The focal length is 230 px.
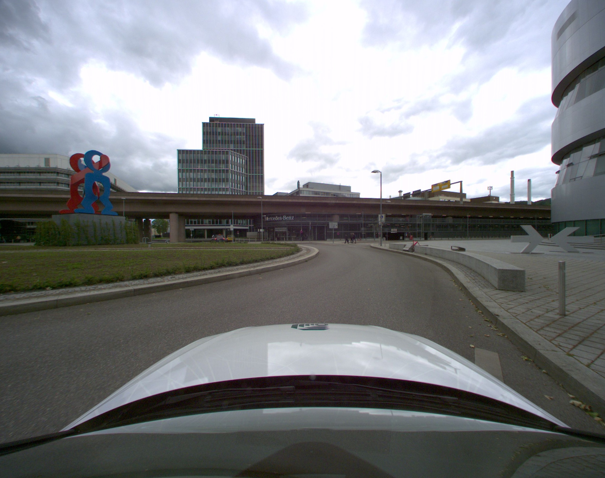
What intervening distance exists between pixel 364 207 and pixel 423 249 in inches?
2128

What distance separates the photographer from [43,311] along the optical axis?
445 centimetres

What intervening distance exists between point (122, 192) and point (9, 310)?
62.2 meters

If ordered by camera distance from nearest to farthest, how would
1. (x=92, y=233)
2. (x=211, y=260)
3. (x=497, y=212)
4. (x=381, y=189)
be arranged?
(x=211, y=260) → (x=92, y=233) → (x=381, y=189) → (x=497, y=212)

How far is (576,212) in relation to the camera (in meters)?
44.3

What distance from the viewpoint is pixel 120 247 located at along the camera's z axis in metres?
15.5

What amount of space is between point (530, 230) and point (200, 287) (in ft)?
62.2

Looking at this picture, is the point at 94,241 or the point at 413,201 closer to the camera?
the point at 94,241

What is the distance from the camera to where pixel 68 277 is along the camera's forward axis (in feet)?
21.8

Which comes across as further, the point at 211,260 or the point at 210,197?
the point at 210,197

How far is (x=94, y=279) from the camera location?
6.18 metres

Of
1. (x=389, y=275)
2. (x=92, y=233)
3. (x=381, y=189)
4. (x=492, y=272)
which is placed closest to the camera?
(x=492, y=272)

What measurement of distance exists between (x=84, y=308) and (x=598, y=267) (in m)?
15.8

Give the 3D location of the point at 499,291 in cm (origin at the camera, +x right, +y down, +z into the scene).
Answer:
(465, 127, 547)

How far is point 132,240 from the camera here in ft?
62.5

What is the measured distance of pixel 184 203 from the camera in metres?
58.4

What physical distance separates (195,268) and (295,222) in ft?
168

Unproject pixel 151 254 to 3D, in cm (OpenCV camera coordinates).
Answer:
(-757, 82, 1107)

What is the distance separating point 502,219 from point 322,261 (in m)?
88.0

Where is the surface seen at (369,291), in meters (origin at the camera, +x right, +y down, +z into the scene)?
(1.68, 1.43, 6.07)

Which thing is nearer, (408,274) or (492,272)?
(492,272)

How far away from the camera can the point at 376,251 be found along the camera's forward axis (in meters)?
19.6

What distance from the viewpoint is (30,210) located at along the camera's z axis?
53462 millimetres
